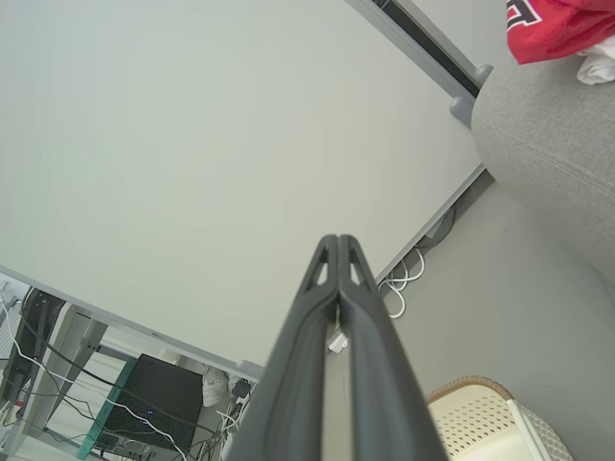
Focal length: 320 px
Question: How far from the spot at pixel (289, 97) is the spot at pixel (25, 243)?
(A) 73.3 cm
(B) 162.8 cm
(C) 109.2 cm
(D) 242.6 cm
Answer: A

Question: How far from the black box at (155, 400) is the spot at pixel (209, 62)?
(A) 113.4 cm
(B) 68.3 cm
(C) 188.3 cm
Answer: C

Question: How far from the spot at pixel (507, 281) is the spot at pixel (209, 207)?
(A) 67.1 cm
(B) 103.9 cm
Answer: A

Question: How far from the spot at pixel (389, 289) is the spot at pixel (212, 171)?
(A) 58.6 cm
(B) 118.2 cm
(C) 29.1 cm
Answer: A

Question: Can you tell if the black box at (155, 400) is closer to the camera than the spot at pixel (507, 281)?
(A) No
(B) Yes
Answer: A

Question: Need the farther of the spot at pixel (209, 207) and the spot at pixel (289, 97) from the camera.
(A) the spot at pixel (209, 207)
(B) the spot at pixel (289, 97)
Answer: A

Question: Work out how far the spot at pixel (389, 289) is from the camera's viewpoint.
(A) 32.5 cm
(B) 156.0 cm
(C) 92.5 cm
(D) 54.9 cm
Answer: C

